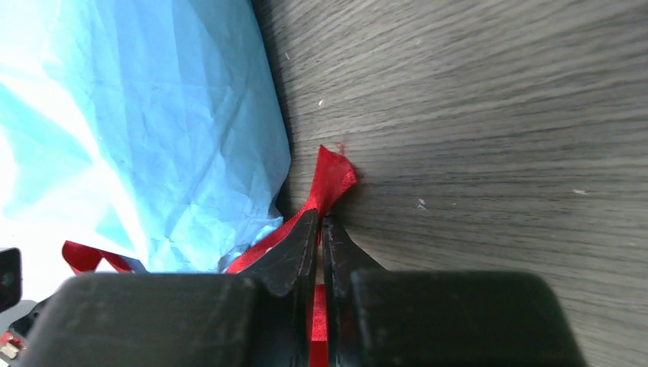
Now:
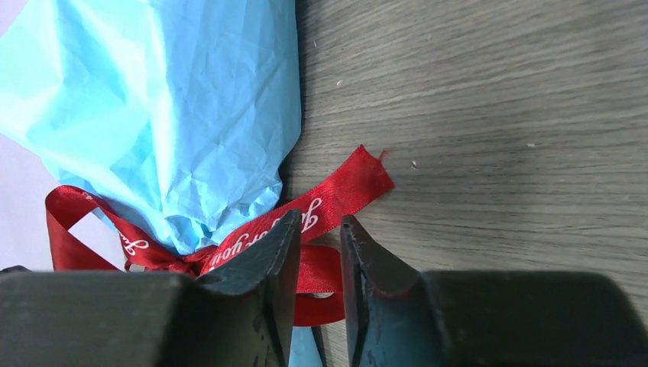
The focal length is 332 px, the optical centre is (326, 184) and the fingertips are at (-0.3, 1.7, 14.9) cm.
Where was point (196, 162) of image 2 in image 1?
[170, 227]
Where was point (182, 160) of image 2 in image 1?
[152, 229]
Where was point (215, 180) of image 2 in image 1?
[198, 238]
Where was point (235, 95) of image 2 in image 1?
[193, 149]
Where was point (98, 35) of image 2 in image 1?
[34, 106]
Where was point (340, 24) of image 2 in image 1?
[310, 31]
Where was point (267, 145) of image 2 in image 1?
[249, 190]
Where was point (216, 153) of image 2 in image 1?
[190, 212]
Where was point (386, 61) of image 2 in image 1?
[370, 76]
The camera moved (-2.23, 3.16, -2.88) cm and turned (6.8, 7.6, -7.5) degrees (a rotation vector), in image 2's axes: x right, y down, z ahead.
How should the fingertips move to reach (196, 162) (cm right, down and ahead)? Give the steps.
In image 1: (170, 227)
Lens distortion: small
With the camera's turn undone = (170, 227) rotated by (-6.8, -7.6, 7.5) degrees = (101, 247)
Disparity in x = 101 - 196 = -95 px
Pixels from centre = 101 - 326 = -225 px
Depth = (focal length * move right - pixels from centre * move ahead) / disparity = (332 * (-2.23) - (-225) * (-2.88)) / (-95) = (-740.36 - 648) / (-95) = -1388.36 / (-95) = 14.6 cm
Right of the camera = (x - centre x) * depth / focal length = (196 - 326) * 14.6 / 332 = -5.7 cm
Down from the camera = (y - centre y) * depth / focal length = (162 - 184) * 14.6 / 332 = -1.0 cm
From the fingertips = (right, down, depth) - fingertips = (-5.7, -1.0, 14.6) - (-0.3, 1.7, 14.9) = (-5.4, -2.7, -0.3) cm
Between the fingers? no
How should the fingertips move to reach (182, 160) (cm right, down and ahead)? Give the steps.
In image 1: (152, 229)
Lens distortion: small
With the camera's turn undone = (152, 229) rotated by (-6.8, -7.6, 7.5) degrees = (79, 247)
Disparity in x = 79 - 182 = -103 px
Pixels from centre = 79 - 326 = -247 px
Depth = (focal length * move right - pixels from centre * move ahead) / disparity = (332 * (-2.23) - (-247) * (-2.88)) / (-103) = (-740.36 - 711.36) / (-103) = -1451.72 / (-103) = 14.1 cm
Right of the camera = (x - centre x) * depth / focal length = (182 - 326) * 14.1 / 332 = -6.1 cm
Down from the camera = (y - centre y) * depth / focal length = (160 - 184) * 14.1 / 332 = -1.0 cm
From the fingertips = (right, down, depth) - fingertips = (-6.1, -1.0, 14.1) - (-0.3, 1.7, 14.9) = (-5.8, -2.7, -0.8) cm
Between the fingers? no
